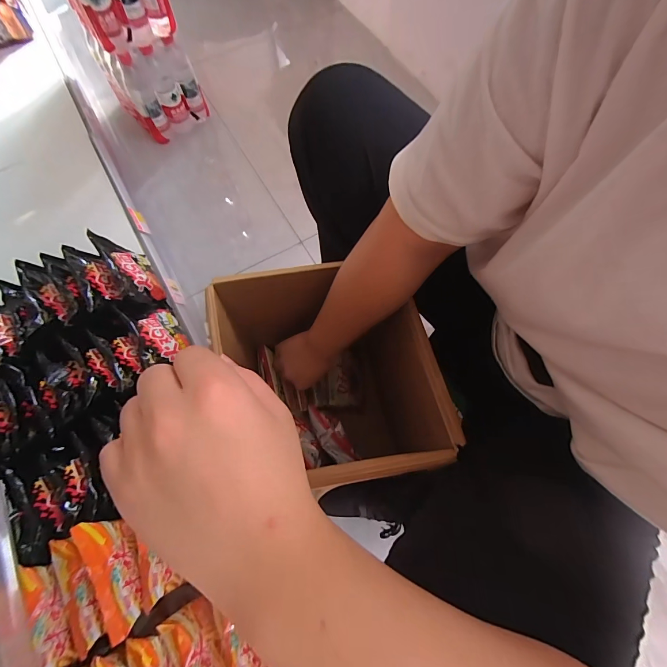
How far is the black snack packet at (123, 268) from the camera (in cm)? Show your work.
Opposite edges: (87, 231), (165, 301)
Physical span: about 20.1 cm
Apparent span = sqrt((165 - 87)^2 + (301 - 231)^2) = 105 px
Focal length: about 340 px
Depth = focal length * physical span / apparent span = 340 * 20.1 / 105 = 65.1 cm
